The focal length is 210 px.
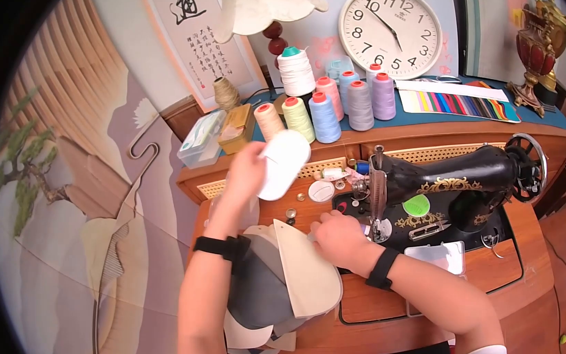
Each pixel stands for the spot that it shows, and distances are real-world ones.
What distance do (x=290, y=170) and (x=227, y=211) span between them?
0.145 m

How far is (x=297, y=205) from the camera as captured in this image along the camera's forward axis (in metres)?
0.482

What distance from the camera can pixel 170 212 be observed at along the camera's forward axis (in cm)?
97.1

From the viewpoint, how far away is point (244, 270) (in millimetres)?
356

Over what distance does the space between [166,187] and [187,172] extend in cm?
48.6

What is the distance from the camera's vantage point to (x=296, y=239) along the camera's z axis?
1.349 feet

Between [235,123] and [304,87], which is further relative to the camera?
[235,123]

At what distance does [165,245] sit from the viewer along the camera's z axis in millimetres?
980

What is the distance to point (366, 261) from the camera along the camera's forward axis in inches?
10.62

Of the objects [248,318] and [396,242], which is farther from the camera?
[396,242]

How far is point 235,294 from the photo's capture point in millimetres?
329

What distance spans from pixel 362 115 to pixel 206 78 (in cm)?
57.9

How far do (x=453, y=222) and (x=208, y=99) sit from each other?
882 mm

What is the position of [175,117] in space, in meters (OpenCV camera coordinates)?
(-0.495, -0.282, 0.855)

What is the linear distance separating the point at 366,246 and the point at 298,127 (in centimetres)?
26.1

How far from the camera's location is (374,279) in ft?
0.814

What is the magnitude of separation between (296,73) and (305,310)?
42.2 centimetres

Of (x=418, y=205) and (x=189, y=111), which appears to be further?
(x=189, y=111)

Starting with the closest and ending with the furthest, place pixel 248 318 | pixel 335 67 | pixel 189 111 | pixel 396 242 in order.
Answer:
pixel 248 318, pixel 396 242, pixel 335 67, pixel 189 111

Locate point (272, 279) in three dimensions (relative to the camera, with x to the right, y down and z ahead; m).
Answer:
(-0.022, 0.174, 0.332)

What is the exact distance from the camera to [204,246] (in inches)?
10.98

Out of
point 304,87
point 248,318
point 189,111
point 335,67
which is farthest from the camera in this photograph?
point 189,111

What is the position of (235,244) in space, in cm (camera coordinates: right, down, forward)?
(-7.5, 10.1, 30.8)
